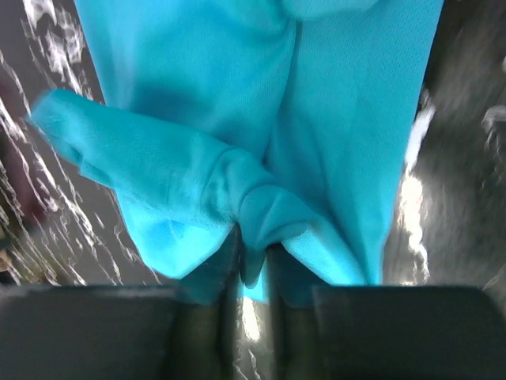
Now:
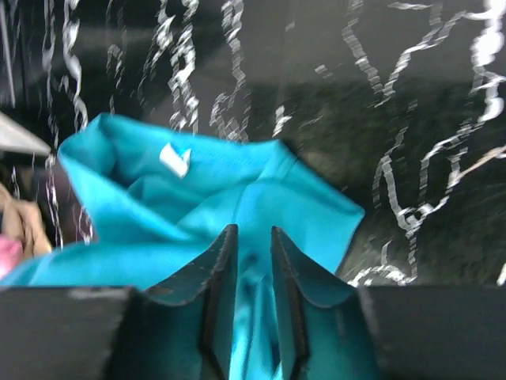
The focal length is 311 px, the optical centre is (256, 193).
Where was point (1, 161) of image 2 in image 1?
out of view
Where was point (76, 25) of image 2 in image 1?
out of view
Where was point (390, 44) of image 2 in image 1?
out of view
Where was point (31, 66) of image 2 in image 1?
out of view
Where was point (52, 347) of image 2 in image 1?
on the gripper
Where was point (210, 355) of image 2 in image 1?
on the gripper
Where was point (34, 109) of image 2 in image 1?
out of view
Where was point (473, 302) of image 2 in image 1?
on the gripper
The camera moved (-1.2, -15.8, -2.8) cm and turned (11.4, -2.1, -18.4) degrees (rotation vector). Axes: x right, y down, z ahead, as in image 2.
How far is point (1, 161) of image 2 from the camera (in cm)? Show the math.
In image 1: out of view, so can't triangulate
Depth ≈ 33.3 cm
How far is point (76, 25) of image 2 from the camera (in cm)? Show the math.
In image 1: out of view, so can't triangulate
Depth ≈ 26.9 cm
